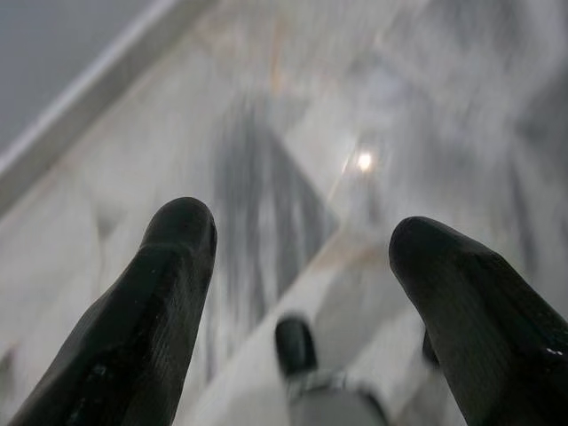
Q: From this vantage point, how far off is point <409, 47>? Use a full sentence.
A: The distance from the camera to point <409, 47> is 71.4 cm.
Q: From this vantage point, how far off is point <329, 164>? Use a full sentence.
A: The distance from the camera to point <329, 164> is 68.1 cm.
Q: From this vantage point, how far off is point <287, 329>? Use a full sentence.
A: The distance from the camera to point <287, 329> is 64.2 cm.
